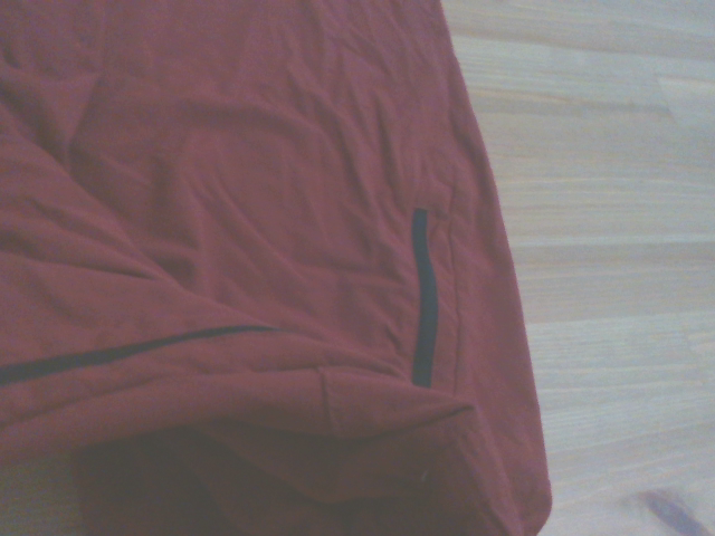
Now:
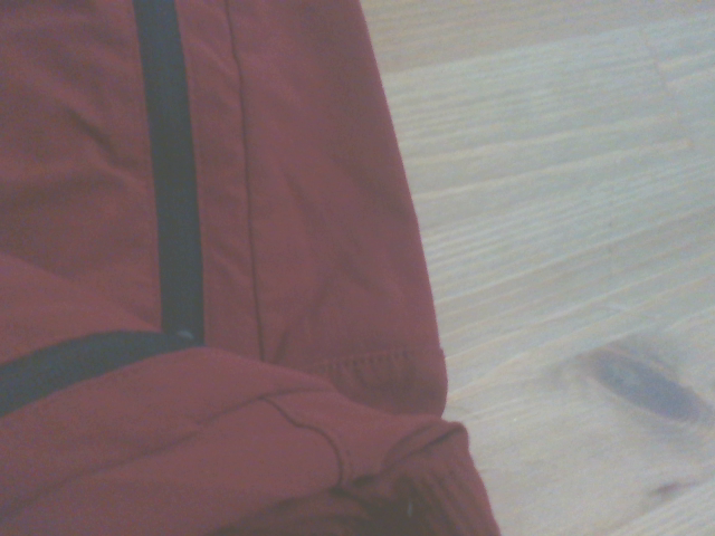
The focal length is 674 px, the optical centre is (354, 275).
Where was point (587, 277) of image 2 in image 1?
[644, 450]
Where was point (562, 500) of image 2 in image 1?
out of view
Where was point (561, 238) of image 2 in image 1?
[630, 425]
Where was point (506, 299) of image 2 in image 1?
[600, 455]
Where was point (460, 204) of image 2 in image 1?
[577, 398]
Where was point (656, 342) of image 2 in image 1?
[681, 493]
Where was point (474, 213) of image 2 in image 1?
[584, 404]
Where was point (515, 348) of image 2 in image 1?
[605, 483]
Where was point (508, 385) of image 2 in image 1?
[601, 502]
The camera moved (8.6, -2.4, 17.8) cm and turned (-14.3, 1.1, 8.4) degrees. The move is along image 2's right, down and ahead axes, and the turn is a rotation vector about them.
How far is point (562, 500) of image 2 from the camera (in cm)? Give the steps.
In image 1: out of view, so can't triangulate
Depth: about 18.7 cm
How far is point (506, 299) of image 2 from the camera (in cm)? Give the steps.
In image 1: (600, 455)
Lens distortion: small
Corrected for the turn = (600, 455) rotated by (14.3, -1.1, -8.4) degrees = (590, 247)
Disparity in x = 590 - 506 = 84 px
Pixels from centre = 590 - 354 = 236 px
Depth = (focal length * move right - pixels from centre * move ahead) / disparity = (674 * 8.6 - 236 * 17.8) / 84 = (5796.4 - 4200.8) / 84 = 1595.6 / 84 = 19.0 cm
